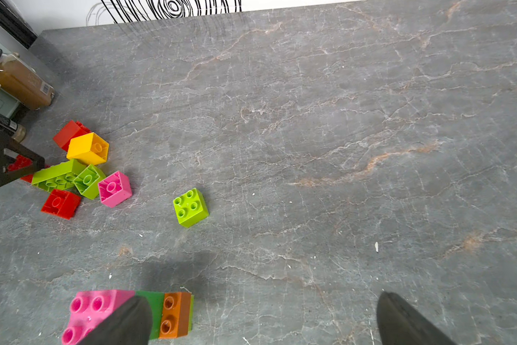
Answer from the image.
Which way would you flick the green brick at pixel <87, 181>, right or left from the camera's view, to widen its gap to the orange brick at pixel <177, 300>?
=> left
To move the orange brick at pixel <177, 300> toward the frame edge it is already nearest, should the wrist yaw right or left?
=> right
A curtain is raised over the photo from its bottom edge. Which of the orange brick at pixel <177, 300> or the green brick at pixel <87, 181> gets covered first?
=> the orange brick
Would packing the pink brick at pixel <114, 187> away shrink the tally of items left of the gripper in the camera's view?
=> yes
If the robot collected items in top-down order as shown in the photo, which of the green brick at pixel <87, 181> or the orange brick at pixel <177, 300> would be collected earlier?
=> the green brick
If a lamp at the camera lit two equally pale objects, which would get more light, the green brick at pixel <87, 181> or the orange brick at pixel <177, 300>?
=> the orange brick
